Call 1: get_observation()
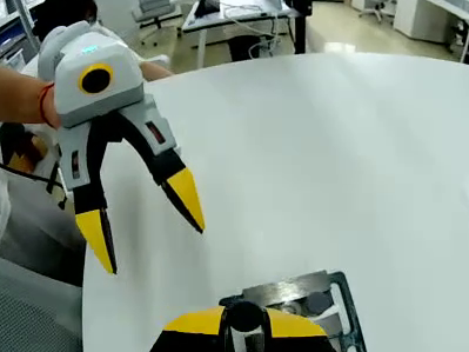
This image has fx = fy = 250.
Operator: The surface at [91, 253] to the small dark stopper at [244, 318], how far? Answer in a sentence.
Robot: Measured in 3D, the distance from the surface at [91, 253] to the small dark stopper at [244, 318] is 0.273 m.
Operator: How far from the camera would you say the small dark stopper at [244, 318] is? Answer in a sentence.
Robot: The camera sees the small dark stopper at [244, 318] at a depth of 0.115 m.
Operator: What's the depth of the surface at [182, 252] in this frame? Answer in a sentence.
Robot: Looking through the camera, the surface at [182, 252] is about 0.282 m away.
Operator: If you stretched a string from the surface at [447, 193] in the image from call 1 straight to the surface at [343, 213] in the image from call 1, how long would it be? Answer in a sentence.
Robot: Measured point to point, the surface at [447, 193] in the image from call 1 and the surface at [343, 213] in the image from call 1 are 0.190 m apart.
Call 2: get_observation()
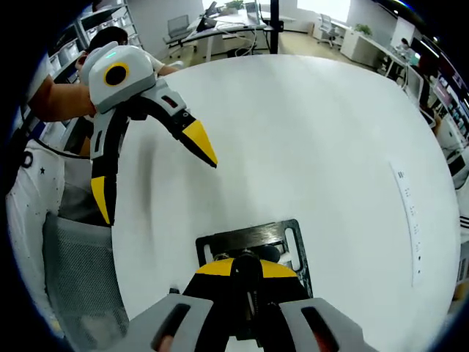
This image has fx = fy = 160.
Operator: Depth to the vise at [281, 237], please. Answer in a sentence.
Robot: The estimated depth of the vise at [281, 237] from the camera is 0.150 m.
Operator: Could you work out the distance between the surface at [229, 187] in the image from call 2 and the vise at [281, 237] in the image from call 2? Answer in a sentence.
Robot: The distance separating the surface at [229, 187] in the image from call 2 and the vise at [281, 237] in the image from call 2 is roughly 0.106 m.
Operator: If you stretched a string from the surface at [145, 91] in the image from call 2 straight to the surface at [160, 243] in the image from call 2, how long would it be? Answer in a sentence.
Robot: The surface at [145, 91] in the image from call 2 and the surface at [160, 243] in the image from call 2 sit about 0.209 m from each other.
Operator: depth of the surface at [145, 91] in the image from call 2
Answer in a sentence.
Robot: The camera depth at the surface at [145, 91] in the image from call 2 is 0.129 m.
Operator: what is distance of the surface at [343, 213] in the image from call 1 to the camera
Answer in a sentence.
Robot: The surface at [343, 213] in the image from call 1 appears at a camera distance of 0.287 m.
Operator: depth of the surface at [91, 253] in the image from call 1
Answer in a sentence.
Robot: The surface at [91, 253] in the image from call 1 lies at roughly 0.293 m from the camera.
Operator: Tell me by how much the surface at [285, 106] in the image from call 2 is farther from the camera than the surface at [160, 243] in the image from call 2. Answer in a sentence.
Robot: From the camera, the surface at [285, 106] in the image from call 2 is more distant than the surface at [160, 243] in the image from call 2 by 0.078 m.
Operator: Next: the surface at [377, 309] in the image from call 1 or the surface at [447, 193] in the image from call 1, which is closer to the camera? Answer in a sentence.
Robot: Out of the surface at [377, 309] in the image from call 1 and the surface at [447, 193] in the image from call 1, closest to the camera is the surface at [377, 309] in the image from call 1.
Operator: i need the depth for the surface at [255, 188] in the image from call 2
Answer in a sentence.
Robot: From where the picture was taken, the surface at [255, 188] in the image from call 2 is about 0.220 m away.
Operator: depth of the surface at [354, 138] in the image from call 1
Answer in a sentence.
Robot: Measured from the camera, the surface at [354, 138] in the image from call 1 is 0.364 m away.
